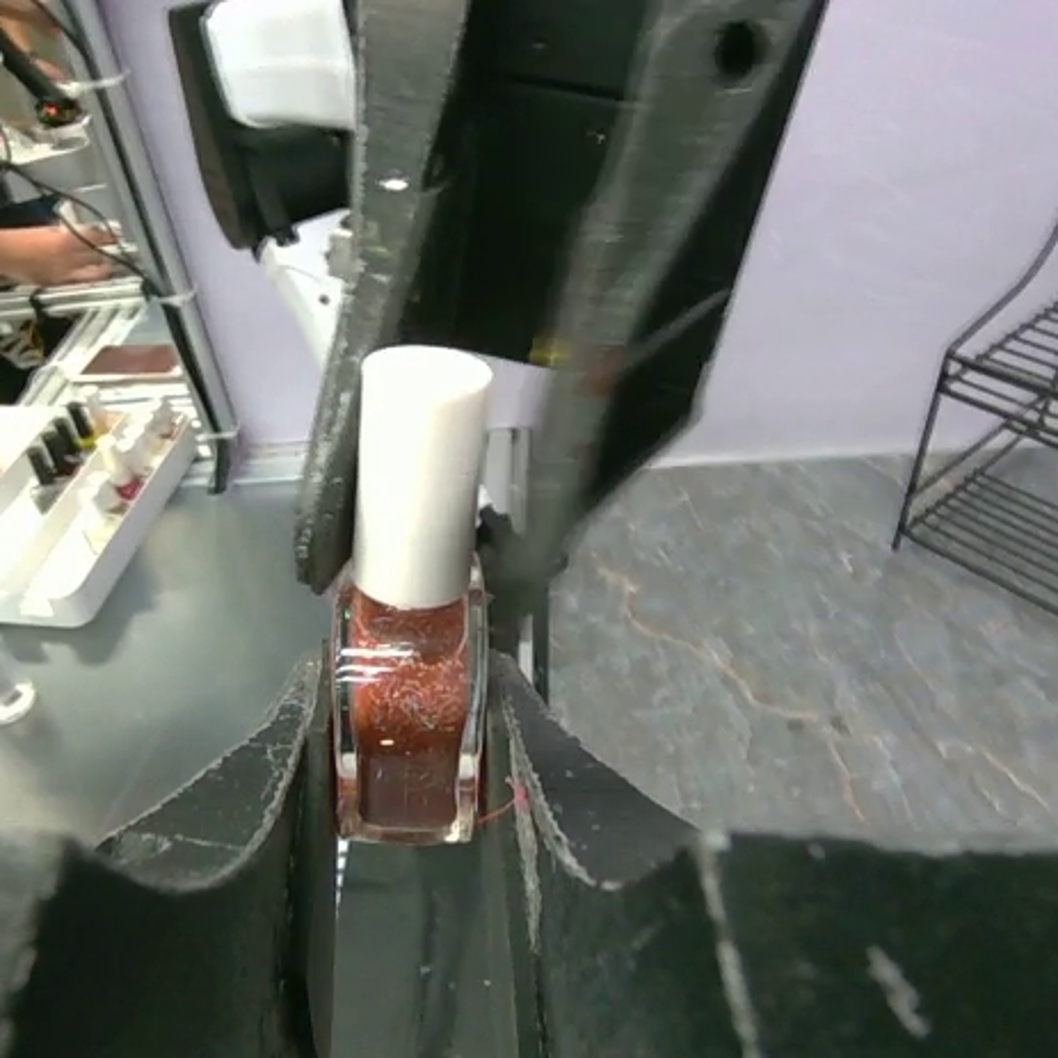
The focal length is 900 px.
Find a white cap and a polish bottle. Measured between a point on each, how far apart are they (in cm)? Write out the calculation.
White cap: at (423, 394), depth ≈ 10.0 cm
Polish bottle: at (410, 627), depth ≈ 11.4 cm
Offset across the image ≈ 2.7 cm
Depth offset = 11.4 - 10.0 = 1.4 cm
Straight-line distance = √(offset across the image² + depth offset²) = √(2.7² + 1.4²) = 3.0 cm
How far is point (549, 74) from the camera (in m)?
0.144
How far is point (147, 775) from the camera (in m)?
0.611
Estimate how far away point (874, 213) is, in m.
0.684
